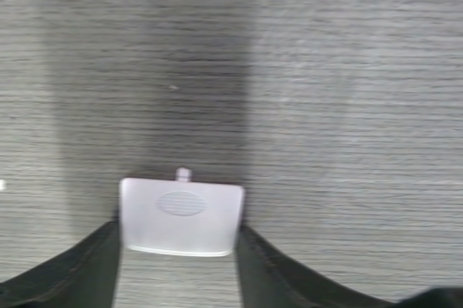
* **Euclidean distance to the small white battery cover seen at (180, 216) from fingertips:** 12 millimetres
